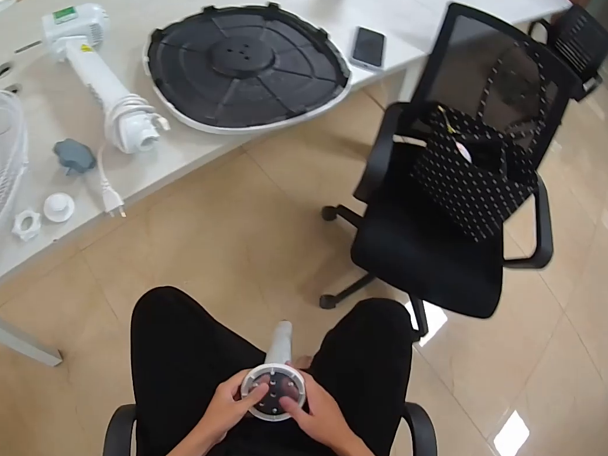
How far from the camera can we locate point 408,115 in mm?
1006

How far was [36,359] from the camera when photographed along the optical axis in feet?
3.22

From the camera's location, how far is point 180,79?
2.045 ft

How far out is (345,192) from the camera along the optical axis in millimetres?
1499

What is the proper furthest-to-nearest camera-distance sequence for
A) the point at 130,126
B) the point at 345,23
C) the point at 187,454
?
the point at 345,23
the point at 130,126
the point at 187,454

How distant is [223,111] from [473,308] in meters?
0.82

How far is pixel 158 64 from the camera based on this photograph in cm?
63.2

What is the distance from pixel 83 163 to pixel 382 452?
2.385ft

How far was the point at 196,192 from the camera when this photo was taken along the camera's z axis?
1331mm

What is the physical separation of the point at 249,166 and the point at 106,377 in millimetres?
976

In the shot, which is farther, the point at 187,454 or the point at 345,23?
the point at 345,23

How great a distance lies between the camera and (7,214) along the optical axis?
17.06 inches

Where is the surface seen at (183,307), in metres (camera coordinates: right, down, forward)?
(-0.212, 0.142, 0.604)

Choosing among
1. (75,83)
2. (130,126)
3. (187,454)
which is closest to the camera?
(187,454)

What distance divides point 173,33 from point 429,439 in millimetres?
976

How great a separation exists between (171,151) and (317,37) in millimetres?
428

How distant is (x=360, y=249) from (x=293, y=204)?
53.2 cm

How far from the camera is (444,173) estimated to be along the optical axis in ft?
2.98

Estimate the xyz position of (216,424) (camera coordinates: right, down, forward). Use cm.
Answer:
(-12.3, 30.2, 47.9)

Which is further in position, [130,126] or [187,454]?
[130,126]

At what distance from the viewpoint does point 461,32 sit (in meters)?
0.84

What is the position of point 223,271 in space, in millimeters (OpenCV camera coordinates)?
(-294, 159, 1288)

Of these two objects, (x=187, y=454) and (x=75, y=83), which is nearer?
(x=187, y=454)
